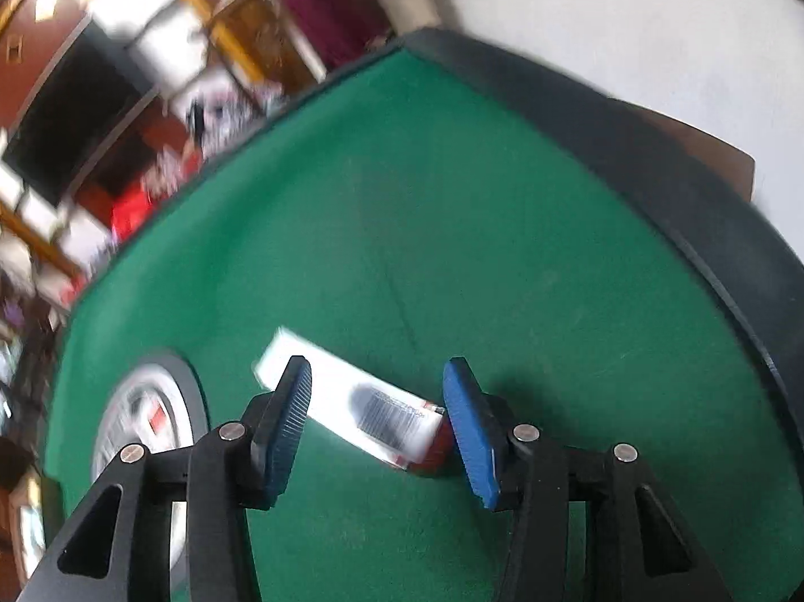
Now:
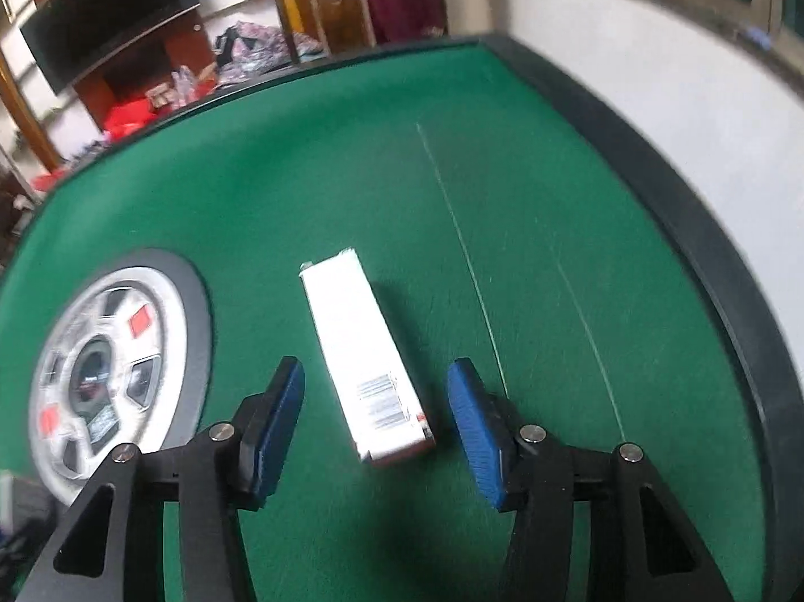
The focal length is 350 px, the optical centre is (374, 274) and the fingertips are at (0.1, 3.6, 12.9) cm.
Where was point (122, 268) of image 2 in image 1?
[138, 372]
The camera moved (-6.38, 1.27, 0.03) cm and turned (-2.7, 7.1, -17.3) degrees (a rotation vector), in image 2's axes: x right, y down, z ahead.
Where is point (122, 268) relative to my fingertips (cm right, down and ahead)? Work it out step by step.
In image 1: (138, 372)
Lens distortion: too large to triangulate
Depth: about 25.2 cm
Right of the camera: about -22.4 cm
Down from the camera: about -0.5 cm
Offset = (right, down, depth) - fingertips = (-22.4, -0.5, 25.2) - (0.1, 3.6, 12.9) = (-22.5, -4.1, 12.3) cm
Between the fingers? no
